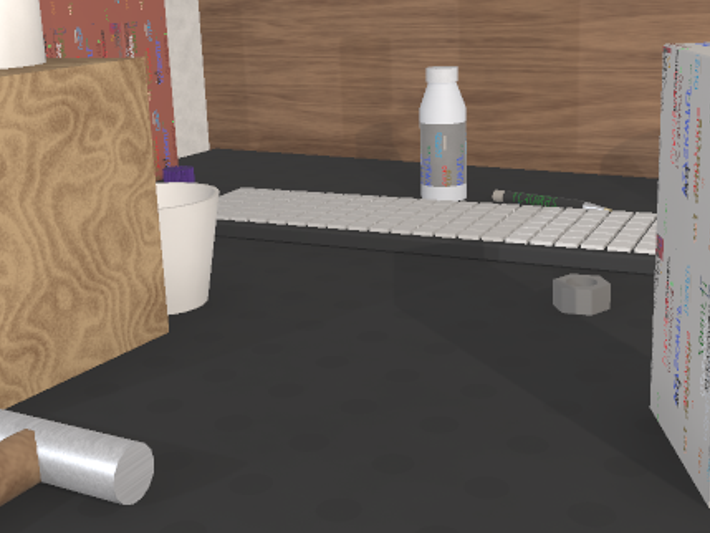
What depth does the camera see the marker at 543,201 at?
The depth is 926mm.
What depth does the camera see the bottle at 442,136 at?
The depth is 954mm.
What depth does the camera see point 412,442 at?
The depth is 484mm.
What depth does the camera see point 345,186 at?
The depth is 1063mm.
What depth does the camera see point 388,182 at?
The depth is 1070mm.
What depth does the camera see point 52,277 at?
The depth is 555mm.
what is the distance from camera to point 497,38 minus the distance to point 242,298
382mm.
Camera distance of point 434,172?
966mm.
